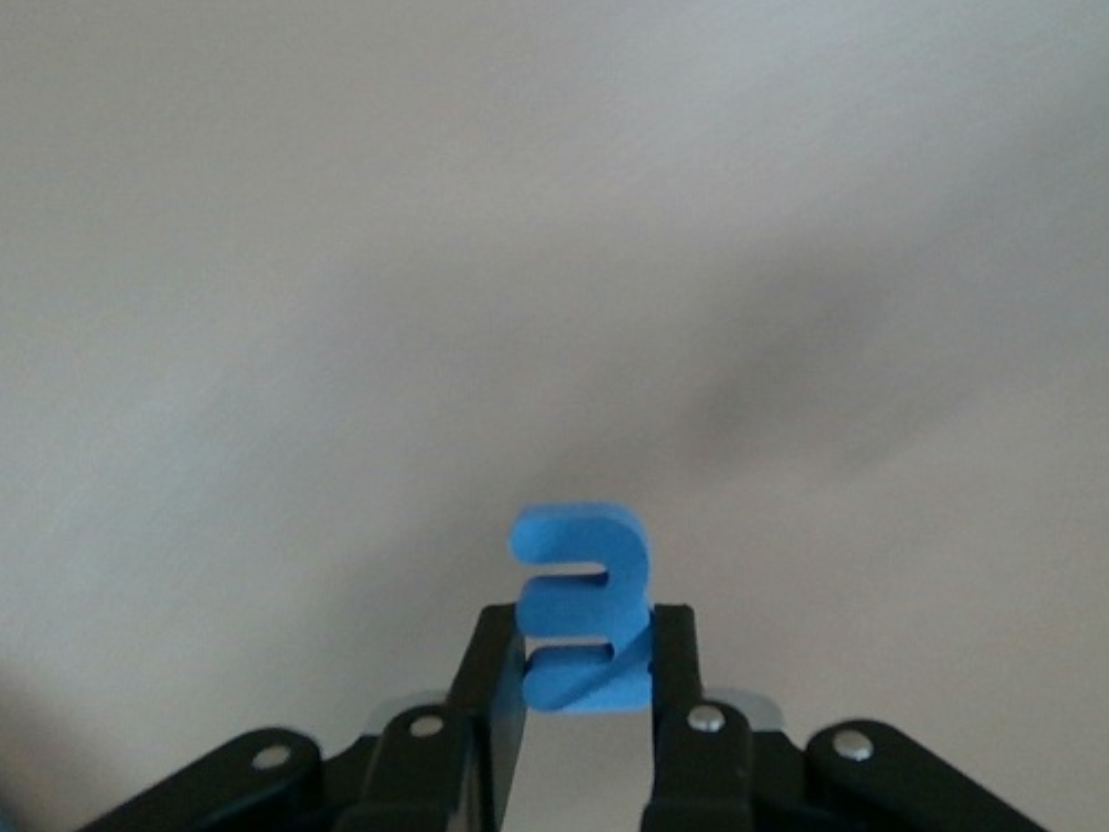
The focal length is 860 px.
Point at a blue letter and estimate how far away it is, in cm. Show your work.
Pixel: (582, 604)
Edges: (577, 505), (590, 711)
Span in the image = √((590 − 577)² + (711 − 505)²) = 206 px
Actual span ≈ 3.6 cm
Distance = focal length × actual span ÷ span in the image = 860 × 3.6 ÷ 206 = 15.0 cm
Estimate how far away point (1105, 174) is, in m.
0.20
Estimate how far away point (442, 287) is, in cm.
20.9
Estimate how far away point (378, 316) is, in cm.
21.1
